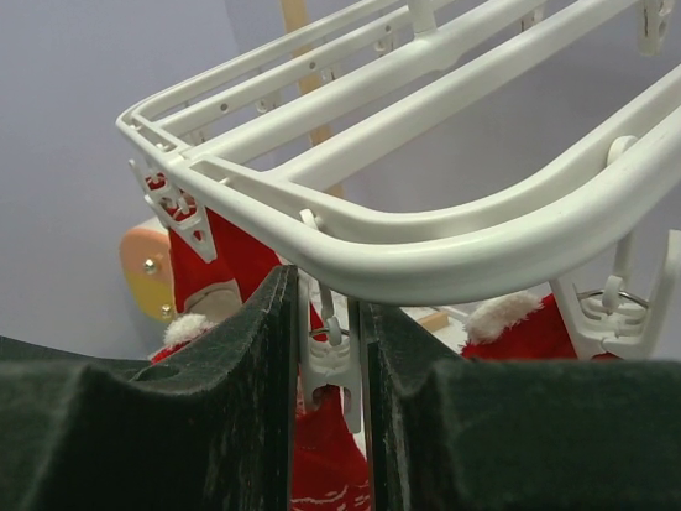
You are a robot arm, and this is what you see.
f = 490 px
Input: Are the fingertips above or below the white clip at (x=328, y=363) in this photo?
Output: Above.
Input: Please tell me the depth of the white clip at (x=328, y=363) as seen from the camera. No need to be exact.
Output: 6 inches.
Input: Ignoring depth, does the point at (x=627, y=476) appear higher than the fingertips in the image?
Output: No.
